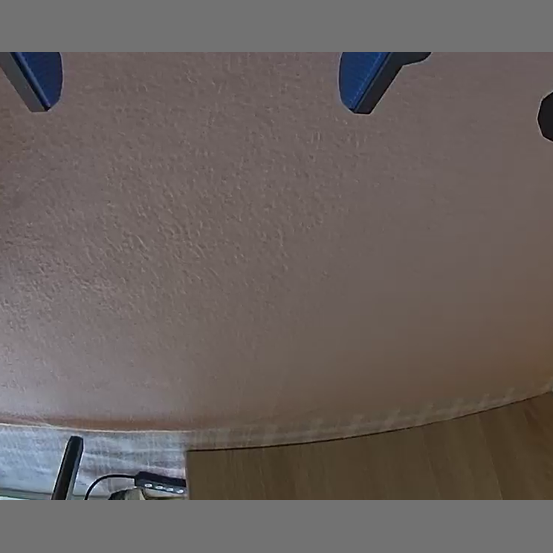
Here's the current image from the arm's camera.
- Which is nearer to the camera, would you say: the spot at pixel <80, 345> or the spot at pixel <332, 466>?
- The spot at pixel <80, 345>
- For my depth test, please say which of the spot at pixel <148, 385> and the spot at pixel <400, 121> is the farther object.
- The spot at pixel <148, 385>
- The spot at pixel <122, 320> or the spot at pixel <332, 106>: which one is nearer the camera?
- The spot at pixel <332, 106>
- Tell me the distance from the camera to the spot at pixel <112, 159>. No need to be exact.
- 23 cm
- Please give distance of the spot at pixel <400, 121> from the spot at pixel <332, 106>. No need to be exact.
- 5 cm
